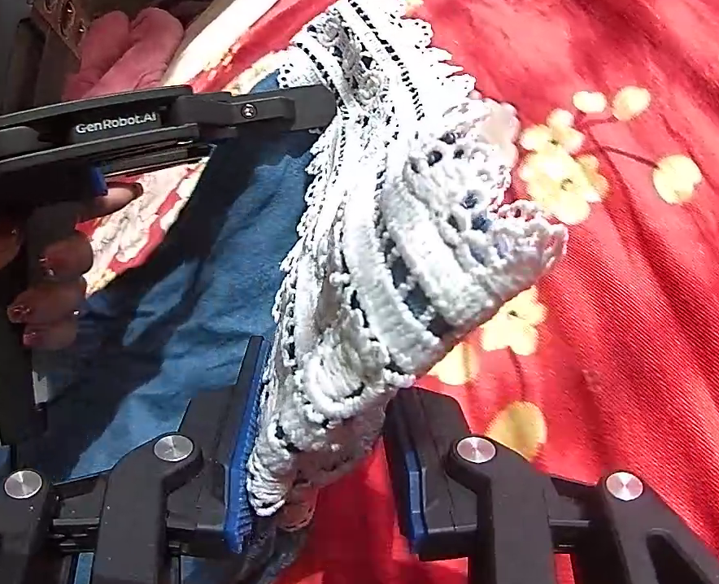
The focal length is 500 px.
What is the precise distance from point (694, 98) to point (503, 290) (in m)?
0.142

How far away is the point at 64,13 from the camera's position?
16.2 cm

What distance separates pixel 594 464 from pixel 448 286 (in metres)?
0.091

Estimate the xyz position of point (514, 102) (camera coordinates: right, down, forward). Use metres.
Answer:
(0.070, -0.082, 0.203)

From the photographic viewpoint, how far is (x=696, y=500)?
10.2 centimetres

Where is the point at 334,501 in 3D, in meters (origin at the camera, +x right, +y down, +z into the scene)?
(-0.007, 0.072, 0.161)

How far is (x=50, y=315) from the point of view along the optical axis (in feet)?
0.581

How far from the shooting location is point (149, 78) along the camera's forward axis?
1.057m

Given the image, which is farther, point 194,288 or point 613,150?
point 194,288

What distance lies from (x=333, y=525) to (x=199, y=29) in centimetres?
137.4

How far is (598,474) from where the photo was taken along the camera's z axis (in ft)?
0.396

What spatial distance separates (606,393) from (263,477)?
97 mm

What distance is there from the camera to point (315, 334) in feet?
0.305

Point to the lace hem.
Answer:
[410,224]

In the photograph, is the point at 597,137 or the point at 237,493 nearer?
the point at 237,493

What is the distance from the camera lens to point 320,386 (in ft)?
0.270

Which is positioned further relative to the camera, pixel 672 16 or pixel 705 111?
pixel 672 16

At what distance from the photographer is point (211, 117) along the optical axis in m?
0.149
